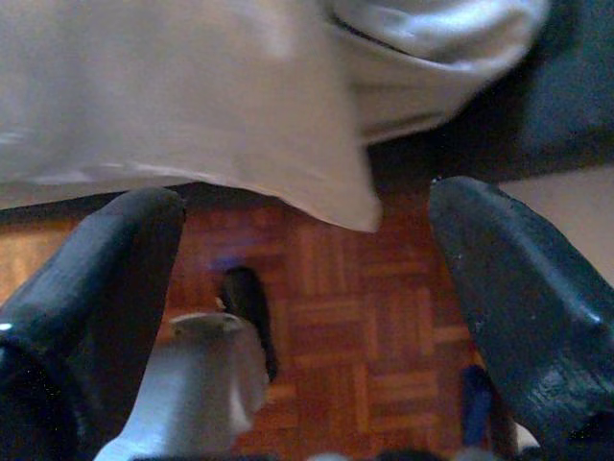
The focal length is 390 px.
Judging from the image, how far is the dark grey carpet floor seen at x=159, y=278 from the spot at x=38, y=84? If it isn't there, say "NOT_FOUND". NOT_FOUND
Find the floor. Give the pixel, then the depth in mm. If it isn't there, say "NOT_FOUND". x=384, y=327, 702 millimetres
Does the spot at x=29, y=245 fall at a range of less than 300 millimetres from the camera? no
